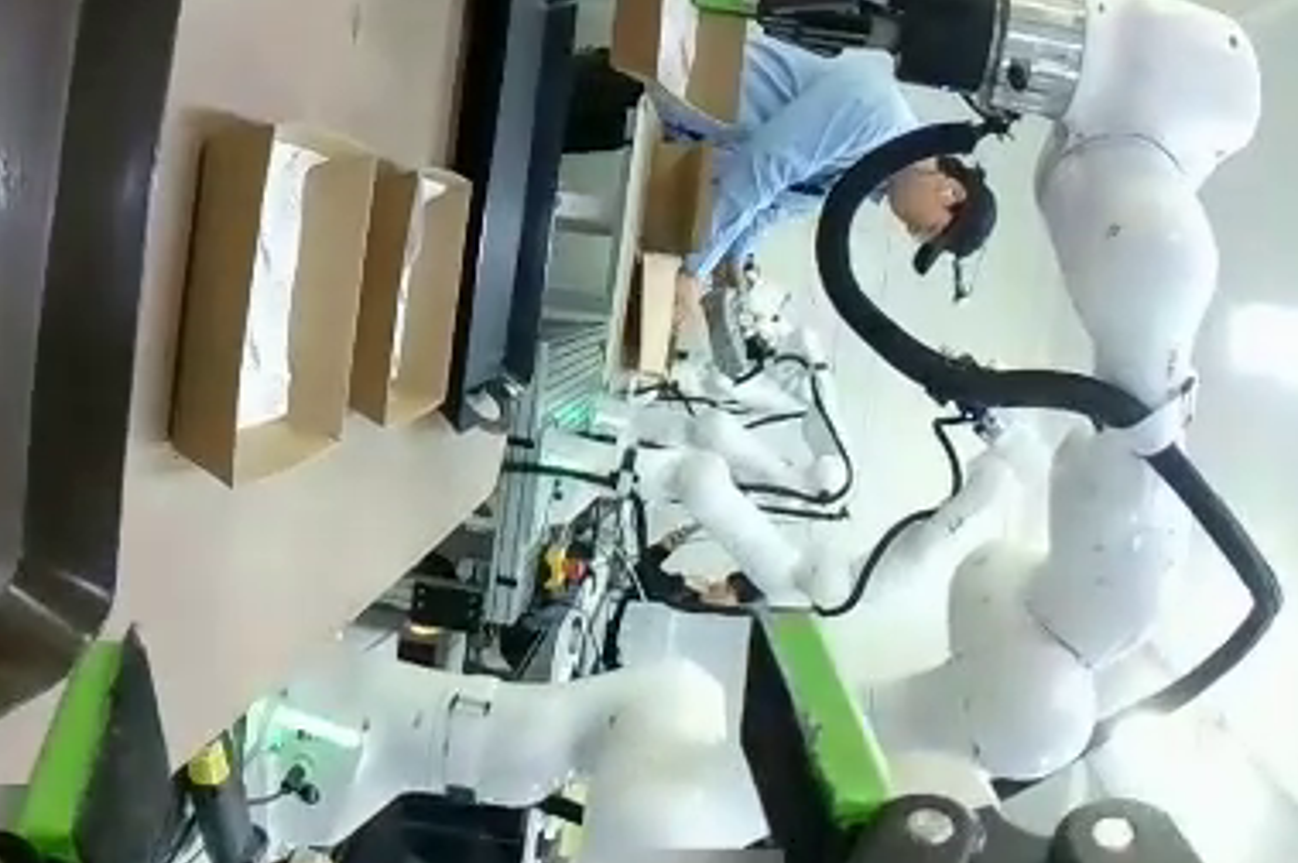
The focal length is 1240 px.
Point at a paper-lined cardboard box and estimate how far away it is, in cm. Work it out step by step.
Position in the image: (344, 234)
Opposite edges: (250, 479), (291, 129)
Size in pixels = √((291 - 250)² + (479 - 129)²) = 352 px
Real size ≈ 15.8 cm
Distance = focal length · real size / size in pixels = 1240 · 15.8 / 352 = 55.7 cm
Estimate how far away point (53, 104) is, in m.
0.37
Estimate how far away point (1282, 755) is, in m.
2.50
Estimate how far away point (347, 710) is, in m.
1.03
